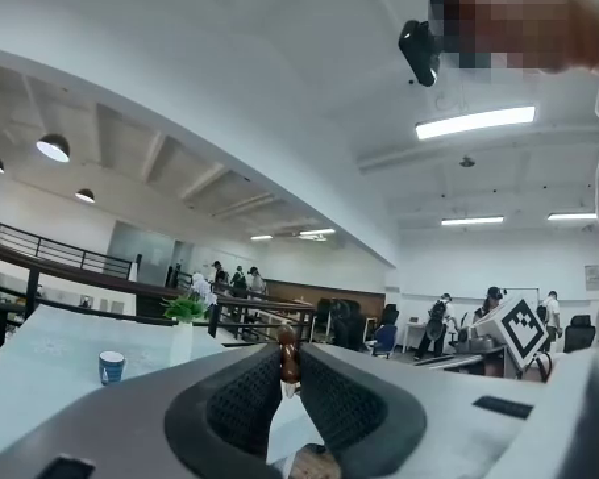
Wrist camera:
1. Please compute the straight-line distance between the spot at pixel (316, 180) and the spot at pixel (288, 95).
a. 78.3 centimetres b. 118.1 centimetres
b.
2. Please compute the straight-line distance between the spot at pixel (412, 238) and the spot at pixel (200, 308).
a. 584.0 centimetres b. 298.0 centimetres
a.
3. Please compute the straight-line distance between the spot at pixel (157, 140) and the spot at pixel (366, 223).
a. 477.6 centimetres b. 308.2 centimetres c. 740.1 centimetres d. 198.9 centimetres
a.
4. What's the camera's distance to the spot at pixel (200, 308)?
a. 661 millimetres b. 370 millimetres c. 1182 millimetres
a.
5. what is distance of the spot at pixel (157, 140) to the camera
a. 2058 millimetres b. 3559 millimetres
b.
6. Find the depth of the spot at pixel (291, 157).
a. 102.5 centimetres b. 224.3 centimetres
b.
